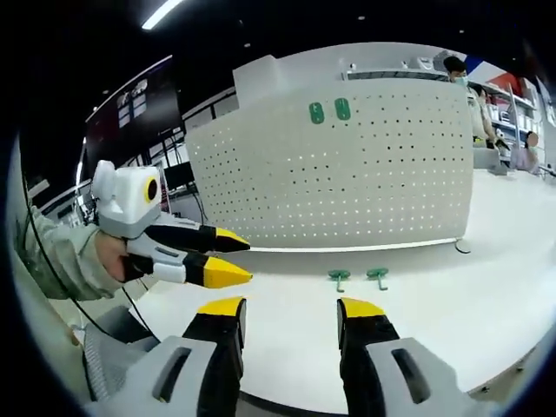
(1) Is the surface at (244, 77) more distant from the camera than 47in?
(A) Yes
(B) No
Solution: (A)
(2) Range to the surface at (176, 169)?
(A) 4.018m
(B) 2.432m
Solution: (B)
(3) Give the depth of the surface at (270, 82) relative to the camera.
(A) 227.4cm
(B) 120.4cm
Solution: (A)
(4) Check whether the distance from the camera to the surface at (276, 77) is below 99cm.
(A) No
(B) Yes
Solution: (A)
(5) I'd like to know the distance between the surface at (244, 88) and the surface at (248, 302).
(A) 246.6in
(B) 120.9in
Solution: (B)
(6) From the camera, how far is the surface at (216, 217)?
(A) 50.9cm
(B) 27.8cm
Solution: (A)
